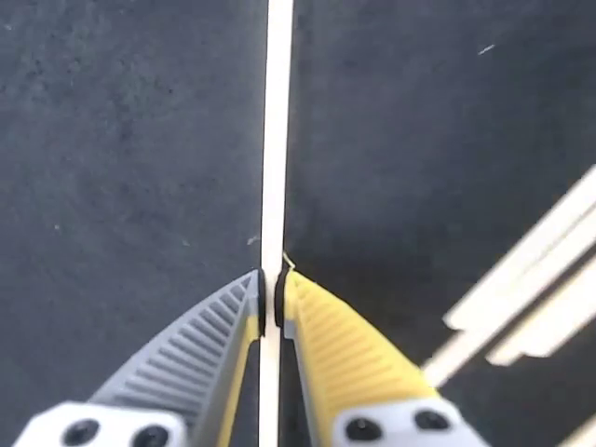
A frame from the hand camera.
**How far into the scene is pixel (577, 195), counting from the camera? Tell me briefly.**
115 mm or so.

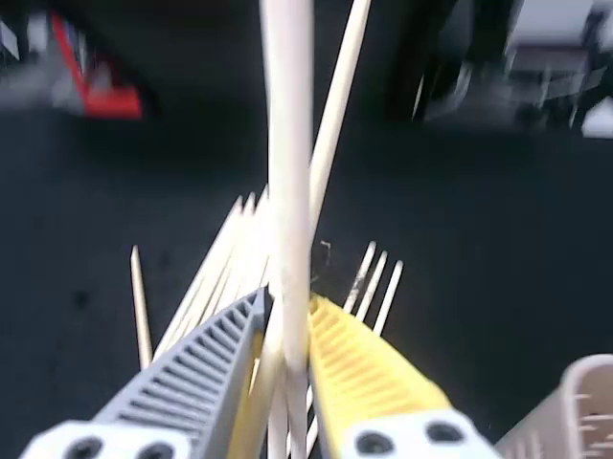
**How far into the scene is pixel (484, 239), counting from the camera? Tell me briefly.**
344 mm or so.

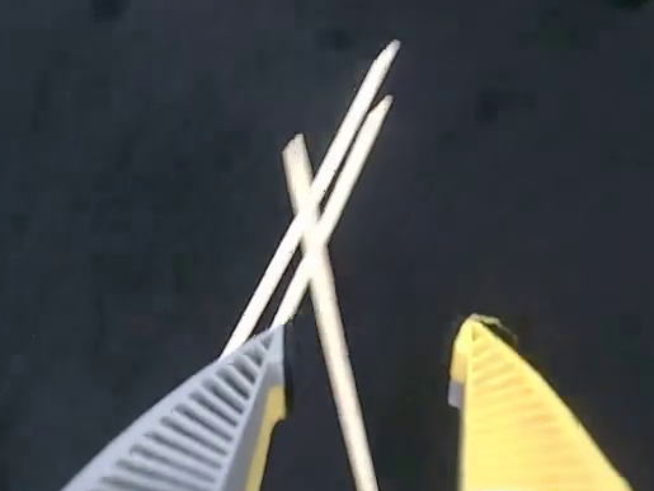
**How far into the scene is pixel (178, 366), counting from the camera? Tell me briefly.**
239 mm or so.

